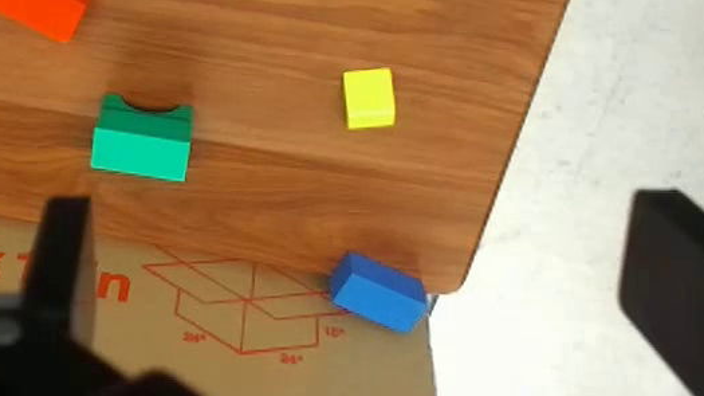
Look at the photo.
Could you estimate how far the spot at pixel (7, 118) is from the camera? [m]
0.642
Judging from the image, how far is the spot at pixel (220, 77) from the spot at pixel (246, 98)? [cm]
2.2
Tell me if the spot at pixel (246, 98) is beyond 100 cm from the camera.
no
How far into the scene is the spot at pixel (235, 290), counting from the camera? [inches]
27.0
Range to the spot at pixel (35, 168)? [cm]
66.3
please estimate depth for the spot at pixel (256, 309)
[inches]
26.7
